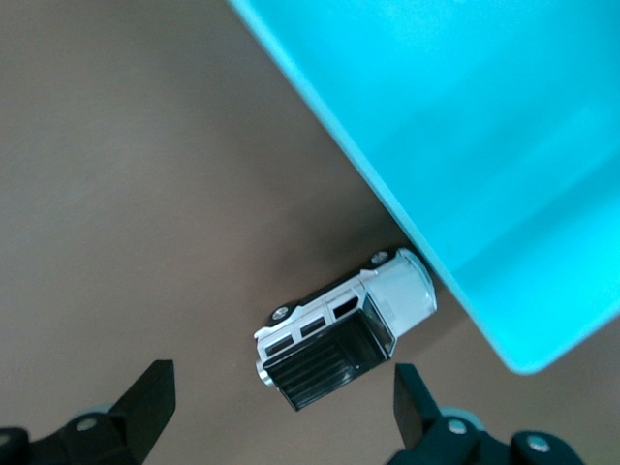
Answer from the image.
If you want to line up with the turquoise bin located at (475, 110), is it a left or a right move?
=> From the hand's current position, the turquoise bin located at (475, 110) is to the right.
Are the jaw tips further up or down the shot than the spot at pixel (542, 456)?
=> In the shot, the jaw tips appear further up.
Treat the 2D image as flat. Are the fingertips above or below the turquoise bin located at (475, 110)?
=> The fingertips appear below the turquoise bin located at (475, 110) in the 2D image.
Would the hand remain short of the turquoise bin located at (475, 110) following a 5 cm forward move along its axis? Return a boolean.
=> True
